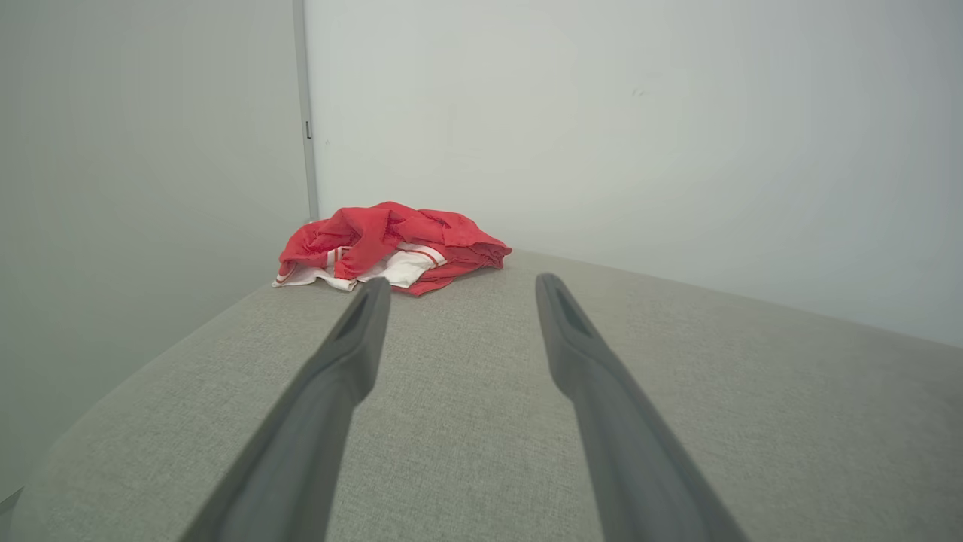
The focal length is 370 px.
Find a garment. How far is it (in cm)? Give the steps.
Position in the image: (391, 242)
Opposite edges: (289, 240), (506, 256)
Size in the image = sqrt((506 - 289)**2 + (256 - 240)**2) = 218 px
Physical size ~ 27.2 cm
Depth = focal length * physical size / size in the image = 370 * 27.2 / 218 = 46.2 cm
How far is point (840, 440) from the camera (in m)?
0.27
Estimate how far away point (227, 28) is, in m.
0.57
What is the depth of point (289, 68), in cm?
71.1
